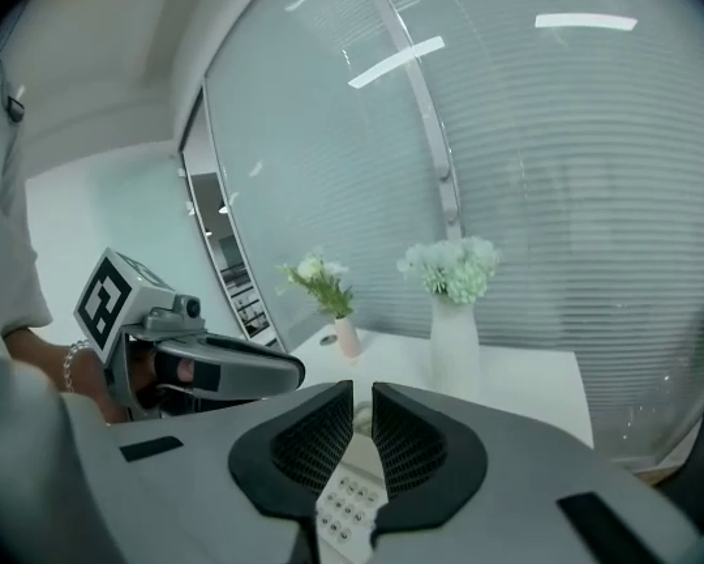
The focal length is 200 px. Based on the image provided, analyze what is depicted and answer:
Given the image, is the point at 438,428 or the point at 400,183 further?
the point at 400,183

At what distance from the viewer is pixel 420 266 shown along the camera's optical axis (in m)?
0.254

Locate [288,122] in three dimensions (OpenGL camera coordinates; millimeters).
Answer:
(-225, 553, -562)

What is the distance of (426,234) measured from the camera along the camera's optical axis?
1.535ft

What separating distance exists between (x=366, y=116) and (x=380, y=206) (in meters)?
0.248

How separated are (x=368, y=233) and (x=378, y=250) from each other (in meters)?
0.058

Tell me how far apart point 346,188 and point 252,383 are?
1.813 ft

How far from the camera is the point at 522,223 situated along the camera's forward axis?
1.070 ft

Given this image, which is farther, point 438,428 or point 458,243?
point 458,243

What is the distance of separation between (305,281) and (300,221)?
318mm

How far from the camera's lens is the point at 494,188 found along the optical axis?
337mm

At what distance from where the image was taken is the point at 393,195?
18.88 inches

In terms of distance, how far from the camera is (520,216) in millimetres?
323

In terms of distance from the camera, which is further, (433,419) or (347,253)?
(347,253)

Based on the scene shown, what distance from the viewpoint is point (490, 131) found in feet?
0.965

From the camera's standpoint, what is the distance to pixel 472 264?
20.5 centimetres

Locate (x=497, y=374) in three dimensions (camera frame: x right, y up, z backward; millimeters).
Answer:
(295, -189, -323)
